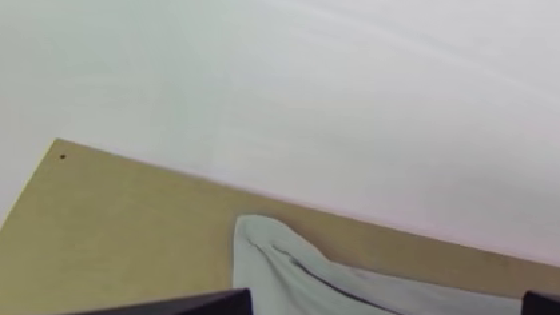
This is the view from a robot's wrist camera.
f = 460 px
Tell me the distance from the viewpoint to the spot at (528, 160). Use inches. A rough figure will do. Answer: Somewhere near 20 in.
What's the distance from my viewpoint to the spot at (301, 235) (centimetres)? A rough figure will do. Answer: 52 cm.
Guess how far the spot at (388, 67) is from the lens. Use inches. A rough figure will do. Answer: Depth: 17 in.
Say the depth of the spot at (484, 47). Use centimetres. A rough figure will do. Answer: Estimated at 42 cm.
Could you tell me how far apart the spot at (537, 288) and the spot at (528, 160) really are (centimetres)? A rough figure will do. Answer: Around 19 cm, point to point.
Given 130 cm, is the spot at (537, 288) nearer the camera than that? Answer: yep
